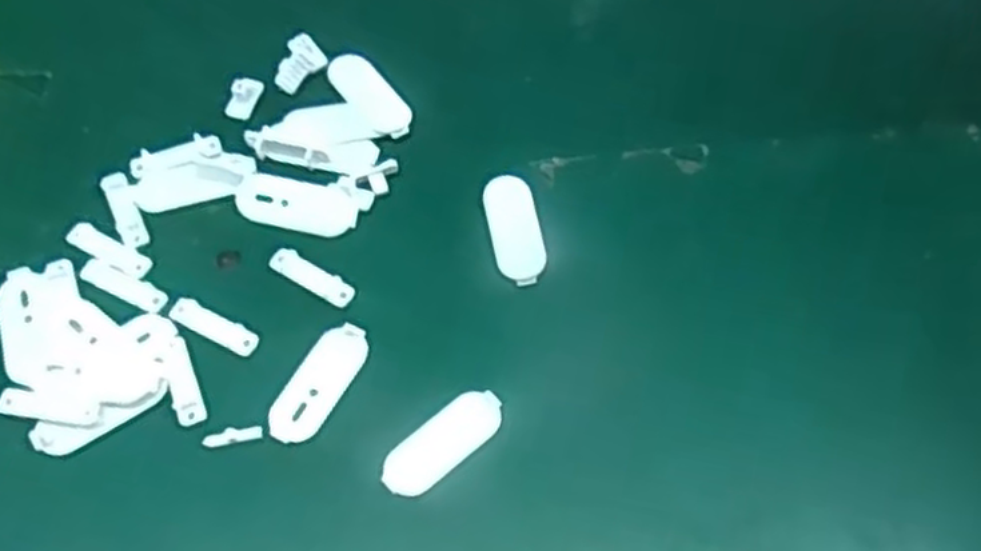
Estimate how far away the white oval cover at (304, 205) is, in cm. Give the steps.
Endpoints: (234, 196), (358, 217)
Actual size ≈ 5.1 cm
Apparent size = √((358 − 234)² + (217 − 196)²) = 126 px
Focal length ≈ 940 px
Depth = focal length × actual size / apparent size = 940 × 5.1 / 126 = 38.0 cm
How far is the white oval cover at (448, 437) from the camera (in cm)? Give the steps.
Endpoints: (386, 489), (497, 397)
Actual size ≈ 5.3 cm
Apparent size = √((497 − 386)² + (489 − 397)²) = 144 px
Depth = focal length × actual size / apparent size = 940 × 5.3 / 144 = 34.6 cm
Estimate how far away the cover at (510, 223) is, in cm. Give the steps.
Endpoints: (503, 174), (528, 286)
Actual size ≈ 4.7 cm
Apparent size = √((528 − 503)² + (286 − 174)²) = 115 px
Depth = focal length × actual size / apparent size = 940 × 4.7 / 115 = 38.4 cm
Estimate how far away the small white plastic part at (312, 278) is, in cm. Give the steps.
Endpoints: (273, 254), (351, 301)
Actual size ≈ 3.6 cm
Apparent size = √((351 − 273)² + (301 − 254)²) = 91 px
Depth = focal length × actual size / apparent size = 940 × 3.6 / 91 = 37.2 cm
